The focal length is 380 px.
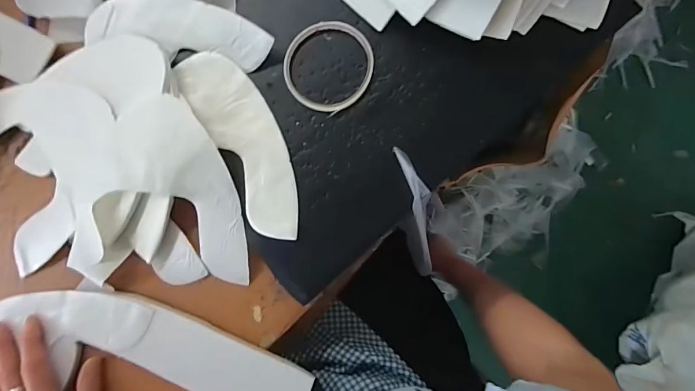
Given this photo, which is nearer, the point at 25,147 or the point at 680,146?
the point at 25,147

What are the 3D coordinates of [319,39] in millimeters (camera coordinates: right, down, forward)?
(-27, -151, 370)

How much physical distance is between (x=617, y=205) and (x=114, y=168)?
3.923ft

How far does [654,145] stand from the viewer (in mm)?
1012

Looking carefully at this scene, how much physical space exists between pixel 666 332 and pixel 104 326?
958mm

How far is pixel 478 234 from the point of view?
0.970 metres

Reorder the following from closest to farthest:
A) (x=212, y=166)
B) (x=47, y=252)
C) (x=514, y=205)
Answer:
(x=212, y=166), (x=47, y=252), (x=514, y=205)

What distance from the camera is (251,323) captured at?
374 millimetres

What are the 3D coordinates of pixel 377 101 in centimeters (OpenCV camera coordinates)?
(2.8, -9.0, 36.2)

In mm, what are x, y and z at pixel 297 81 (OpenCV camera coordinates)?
(-48, -110, 368)

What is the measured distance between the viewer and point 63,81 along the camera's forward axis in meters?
0.390

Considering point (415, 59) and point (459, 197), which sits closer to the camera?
point (415, 59)

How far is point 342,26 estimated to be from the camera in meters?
0.369

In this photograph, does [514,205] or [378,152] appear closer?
[378,152]

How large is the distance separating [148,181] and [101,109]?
0.294 feet

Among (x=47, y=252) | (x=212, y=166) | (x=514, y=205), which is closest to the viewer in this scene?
(x=212, y=166)

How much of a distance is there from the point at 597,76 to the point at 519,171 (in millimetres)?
335

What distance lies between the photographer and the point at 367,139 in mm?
360

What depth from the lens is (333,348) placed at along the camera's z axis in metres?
0.416

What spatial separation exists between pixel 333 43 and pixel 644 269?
108.0 cm

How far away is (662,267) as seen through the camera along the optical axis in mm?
975

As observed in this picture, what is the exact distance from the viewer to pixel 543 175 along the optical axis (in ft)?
3.350
